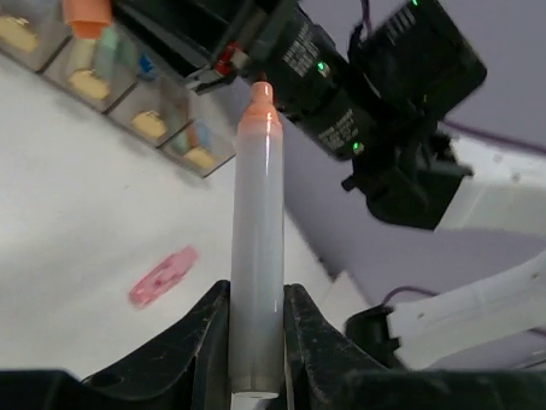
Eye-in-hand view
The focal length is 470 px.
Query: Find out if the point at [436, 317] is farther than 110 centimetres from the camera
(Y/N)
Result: N.
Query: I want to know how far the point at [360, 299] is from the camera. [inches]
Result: About 32.9 inches from the camera.
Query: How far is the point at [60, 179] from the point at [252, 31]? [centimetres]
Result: It's about 27.7 centimetres.
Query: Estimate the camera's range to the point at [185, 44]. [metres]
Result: Its depth is about 0.266 metres.
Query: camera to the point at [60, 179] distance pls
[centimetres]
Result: Approximately 45.7 centimetres.
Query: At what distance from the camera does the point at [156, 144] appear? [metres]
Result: It's 0.593 metres away.
